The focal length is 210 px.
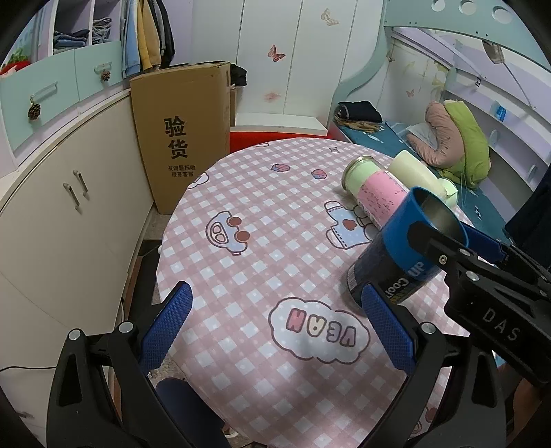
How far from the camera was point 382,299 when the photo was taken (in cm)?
8.8

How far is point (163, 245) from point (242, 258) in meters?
0.095

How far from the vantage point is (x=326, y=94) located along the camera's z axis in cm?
143.4

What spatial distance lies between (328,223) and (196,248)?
16.6 centimetres

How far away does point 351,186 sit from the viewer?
0.285 metres

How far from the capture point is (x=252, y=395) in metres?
0.129

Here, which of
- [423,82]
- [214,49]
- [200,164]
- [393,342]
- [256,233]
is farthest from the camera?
[423,82]

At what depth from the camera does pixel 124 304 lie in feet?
2.526

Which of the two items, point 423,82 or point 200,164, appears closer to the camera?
point 200,164

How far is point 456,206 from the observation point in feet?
1.166

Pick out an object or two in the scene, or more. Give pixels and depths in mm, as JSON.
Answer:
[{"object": "cardboard box", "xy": [182, 134], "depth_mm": 872}, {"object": "cup", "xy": [395, 261], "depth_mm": 132}, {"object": "pink checked cloth", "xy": [261, 248], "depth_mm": 236}]

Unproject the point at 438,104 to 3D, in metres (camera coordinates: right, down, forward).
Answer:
(1.254, -0.923, 1.068)

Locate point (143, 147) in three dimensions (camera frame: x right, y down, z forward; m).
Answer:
(-0.673, -0.391, 0.880)

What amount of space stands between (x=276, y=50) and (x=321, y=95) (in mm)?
512

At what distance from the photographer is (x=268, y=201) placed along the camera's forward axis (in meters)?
0.293

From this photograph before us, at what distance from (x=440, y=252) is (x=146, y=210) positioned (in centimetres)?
127.8

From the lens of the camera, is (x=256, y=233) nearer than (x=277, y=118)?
Yes

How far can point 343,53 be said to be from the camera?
1.166 metres
